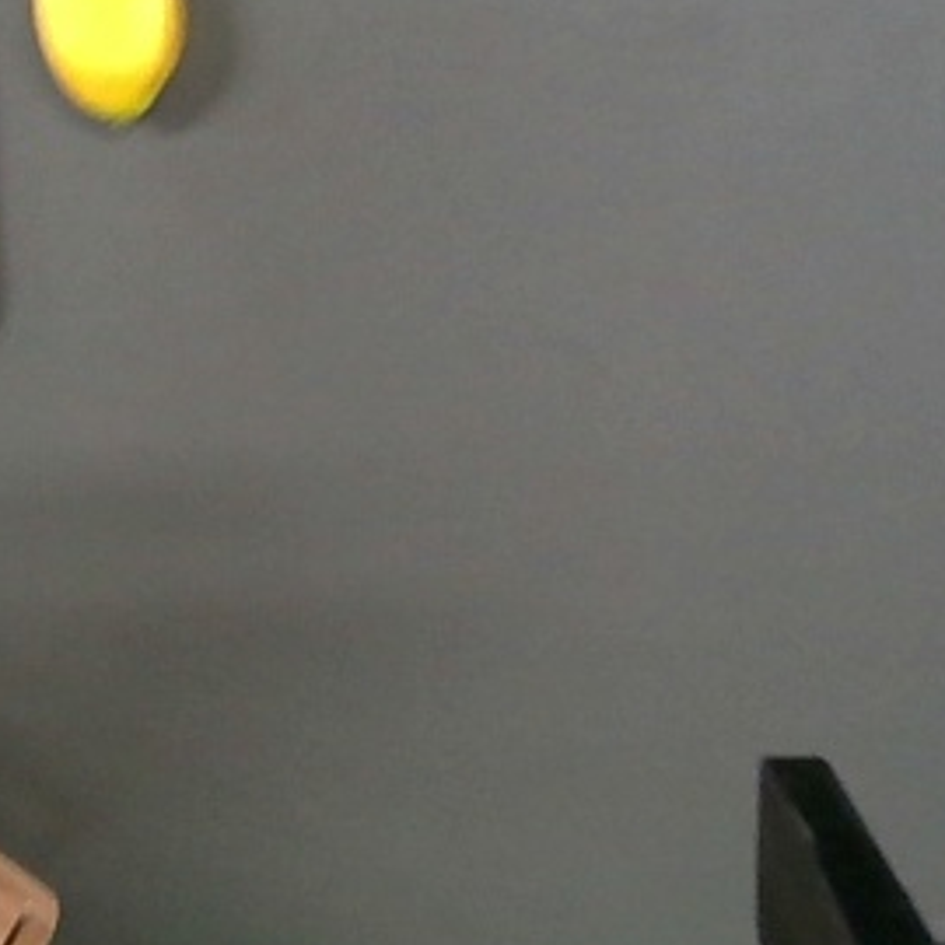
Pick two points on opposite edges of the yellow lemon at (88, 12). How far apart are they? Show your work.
Actual size: about 6.0 cm
Edges: (33, 12), (183, 12)
Size in the image = 183 - 33 = 150 px
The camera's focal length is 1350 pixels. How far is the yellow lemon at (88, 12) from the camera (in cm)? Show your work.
Depth = focal length * actual size / size in the image = 1350 * 6.0 / 150 = 54.0 cm
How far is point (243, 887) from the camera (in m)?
0.64
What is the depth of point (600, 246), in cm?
58.4
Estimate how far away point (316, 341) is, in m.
0.59
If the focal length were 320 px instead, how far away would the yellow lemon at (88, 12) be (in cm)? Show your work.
Depth = focal length * actual size / size in the image = 320 * 6.0 / 150 = 12.8 cm
